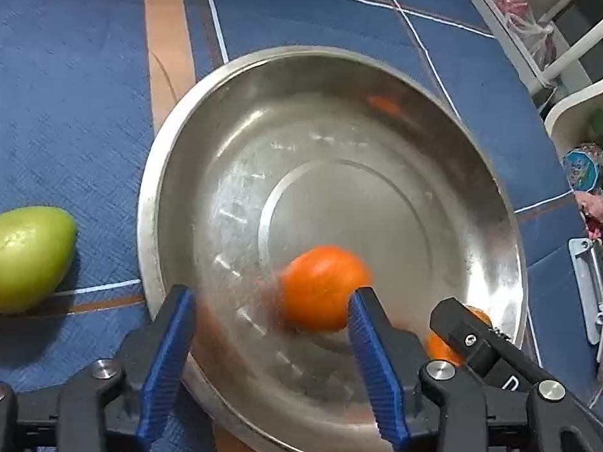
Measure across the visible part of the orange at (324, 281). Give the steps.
Real span ≈ 4.0 cm
Opposite edges: (297, 326), (344, 249)
Span in pixels = sqrt((344 - 297)^2 + (326 - 249)^2) = 90 px
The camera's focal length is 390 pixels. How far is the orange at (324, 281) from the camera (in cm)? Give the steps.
Depth = focal length * real span / span in pixels = 390 * 4.0 / 90 = 17.3 cm
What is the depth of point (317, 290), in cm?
16.1
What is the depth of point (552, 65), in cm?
40.2
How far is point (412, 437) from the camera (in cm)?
6.2
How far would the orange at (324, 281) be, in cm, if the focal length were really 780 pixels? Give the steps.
Depth = focal length * real span / span in pixels = 780 * 4.0 / 90 = 34.7 cm
